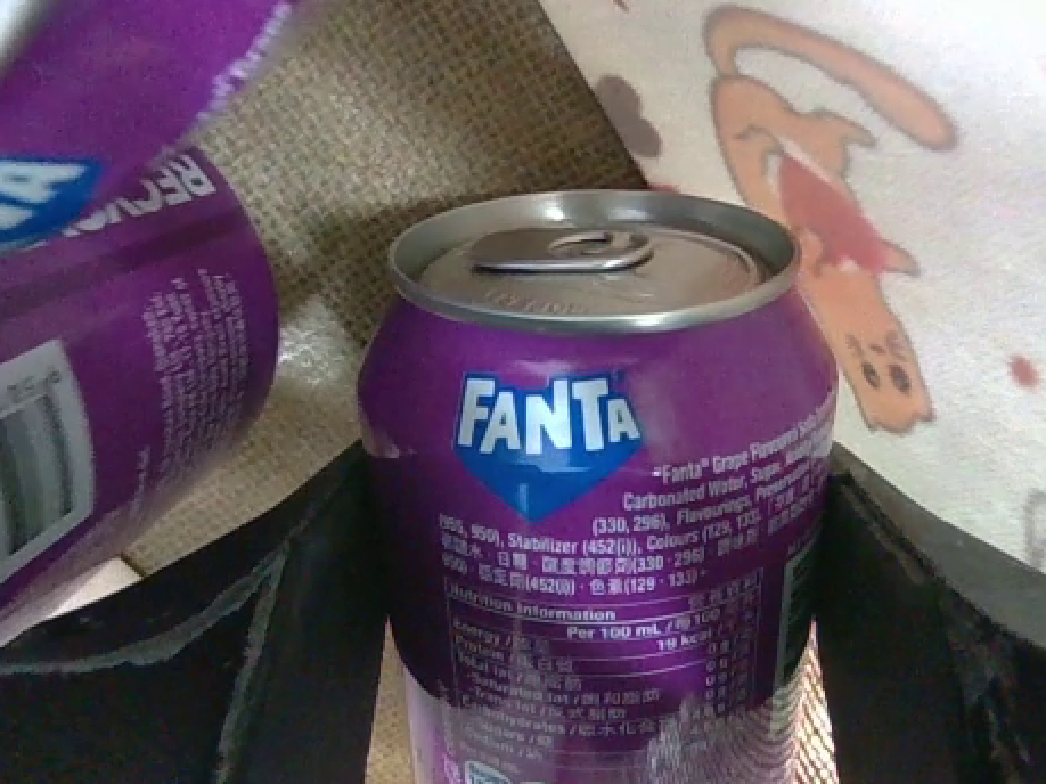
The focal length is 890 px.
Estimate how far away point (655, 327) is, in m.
0.102
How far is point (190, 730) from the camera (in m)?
0.070
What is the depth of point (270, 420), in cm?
16.1
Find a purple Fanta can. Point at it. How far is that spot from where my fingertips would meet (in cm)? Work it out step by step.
Where the fingertips would meet: pixel (607, 464), depth ~ 14.9 cm
Purple Fanta can: pixel (598, 388), depth ~ 10.1 cm
Ahead = object depth - fingertip depth = 10.1 - 14.9 = -4.8 cm
Right of the fingertips ~ -0.1 cm
Down from the fingertips ~ -1.5 cm
Straight-line distance = sqrt(ahead**2 + right**2 + down**2) = sqrt((-4.8)**2 + (-0.1)**2 + (-1.5)**2) = 5.0 cm
